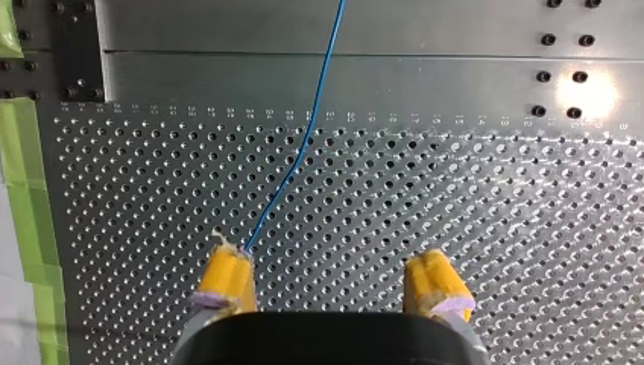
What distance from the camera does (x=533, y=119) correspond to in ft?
1.350

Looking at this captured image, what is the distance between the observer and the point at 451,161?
1.420 ft

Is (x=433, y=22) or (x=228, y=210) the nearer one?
(x=433, y=22)

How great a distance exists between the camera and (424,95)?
42.0 cm

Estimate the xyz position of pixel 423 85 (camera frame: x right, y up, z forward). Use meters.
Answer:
(0.090, 0.100, 0.418)

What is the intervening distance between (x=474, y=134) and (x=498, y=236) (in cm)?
10.3

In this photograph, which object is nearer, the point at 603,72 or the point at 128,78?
the point at 603,72

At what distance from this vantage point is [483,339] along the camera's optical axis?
18.86 inches

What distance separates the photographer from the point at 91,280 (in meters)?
0.533

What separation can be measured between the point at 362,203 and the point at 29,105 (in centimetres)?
36.4

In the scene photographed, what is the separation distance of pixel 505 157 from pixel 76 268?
481 mm

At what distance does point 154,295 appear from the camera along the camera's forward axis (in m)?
0.526

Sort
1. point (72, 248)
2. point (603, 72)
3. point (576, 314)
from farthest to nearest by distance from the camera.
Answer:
1. point (72, 248)
2. point (576, 314)
3. point (603, 72)

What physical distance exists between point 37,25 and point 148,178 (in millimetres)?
184

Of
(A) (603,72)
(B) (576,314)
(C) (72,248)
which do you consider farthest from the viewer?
(C) (72,248)

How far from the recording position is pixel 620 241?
1.410ft

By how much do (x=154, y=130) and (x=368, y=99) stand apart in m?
0.221

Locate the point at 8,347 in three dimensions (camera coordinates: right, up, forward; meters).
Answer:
(-0.407, -0.196, 0.589)

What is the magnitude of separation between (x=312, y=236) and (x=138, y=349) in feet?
0.859

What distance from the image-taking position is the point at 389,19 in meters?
0.406

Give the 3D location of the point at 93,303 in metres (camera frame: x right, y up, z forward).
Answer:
(-0.272, -0.127, 0.542)

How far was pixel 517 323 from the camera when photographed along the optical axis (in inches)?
18.42
